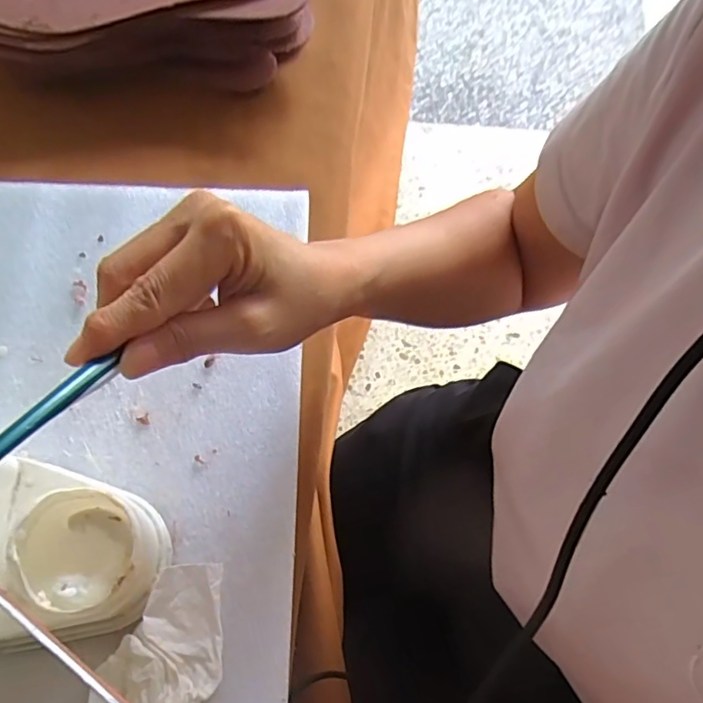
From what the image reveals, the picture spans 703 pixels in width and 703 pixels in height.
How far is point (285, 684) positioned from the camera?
0.283 metres

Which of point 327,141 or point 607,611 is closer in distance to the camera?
point 607,611

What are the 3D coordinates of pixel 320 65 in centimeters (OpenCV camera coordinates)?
(-2.9, -22.8, 50.6)

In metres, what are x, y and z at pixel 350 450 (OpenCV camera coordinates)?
(-0.002, 0.098, 0.536)

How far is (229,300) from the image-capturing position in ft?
0.765

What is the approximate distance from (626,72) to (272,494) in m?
0.271

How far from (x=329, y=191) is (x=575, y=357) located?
0.874 ft

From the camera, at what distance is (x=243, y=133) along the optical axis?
48.9 cm

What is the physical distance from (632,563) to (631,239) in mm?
130

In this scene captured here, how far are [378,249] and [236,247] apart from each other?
115 millimetres

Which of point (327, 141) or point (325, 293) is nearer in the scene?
point (325, 293)

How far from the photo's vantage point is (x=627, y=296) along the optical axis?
0.792 ft

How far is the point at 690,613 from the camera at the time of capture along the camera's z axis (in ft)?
0.615

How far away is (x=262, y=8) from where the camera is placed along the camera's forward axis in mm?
458

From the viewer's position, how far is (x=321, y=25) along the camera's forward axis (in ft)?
1.689

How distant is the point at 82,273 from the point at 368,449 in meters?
0.280

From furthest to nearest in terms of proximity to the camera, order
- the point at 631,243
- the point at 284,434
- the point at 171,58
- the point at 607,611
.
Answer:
the point at 171,58, the point at 284,434, the point at 631,243, the point at 607,611

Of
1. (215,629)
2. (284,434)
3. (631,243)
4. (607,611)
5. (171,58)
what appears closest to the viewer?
(607,611)

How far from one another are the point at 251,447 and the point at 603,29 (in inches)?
60.79

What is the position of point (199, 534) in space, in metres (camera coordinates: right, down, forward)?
(-0.091, 0.110, 0.319)

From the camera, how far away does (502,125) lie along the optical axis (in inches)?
56.54

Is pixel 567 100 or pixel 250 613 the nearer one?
pixel 250 613

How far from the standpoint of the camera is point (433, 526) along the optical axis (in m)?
0.446
